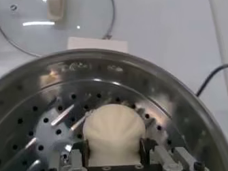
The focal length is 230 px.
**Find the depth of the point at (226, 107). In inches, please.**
20.6 in or so.

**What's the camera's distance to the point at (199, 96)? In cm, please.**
Looks like 52.0 cm.

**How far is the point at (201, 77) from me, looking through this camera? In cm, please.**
54.0 cm or so.

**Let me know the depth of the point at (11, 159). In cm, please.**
Around 26.2 cm.

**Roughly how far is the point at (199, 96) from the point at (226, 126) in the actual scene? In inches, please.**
About 3.4 in.

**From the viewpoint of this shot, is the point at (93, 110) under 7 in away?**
no

